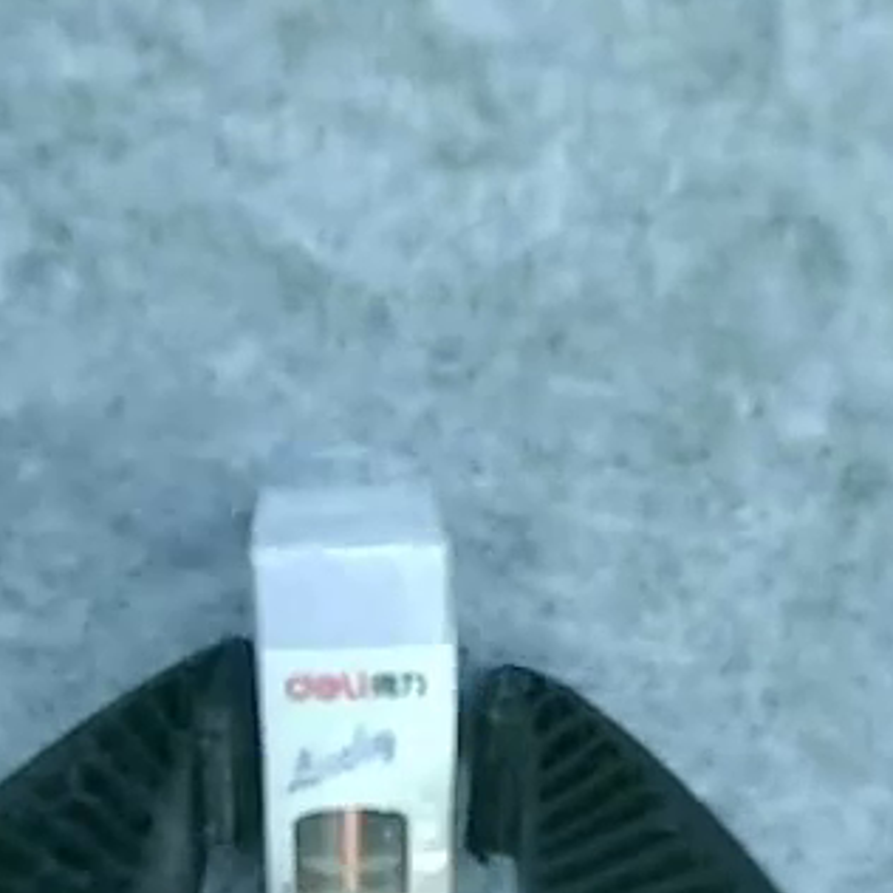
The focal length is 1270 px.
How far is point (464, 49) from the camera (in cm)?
9.7
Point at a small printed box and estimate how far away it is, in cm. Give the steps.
Position in the image: (351, 560)
Edges: (266, 807), (452, 799)
Apparent size = sqrt((452 - 266)^2 + (807 - 799)^2) = 186 px
Physical size: about 1.5 cm
Distance = focal length * physical size / apparent size = 1270 * 1.5 / 186 = 10.2 cm
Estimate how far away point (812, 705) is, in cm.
11.4
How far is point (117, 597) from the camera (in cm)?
11.3
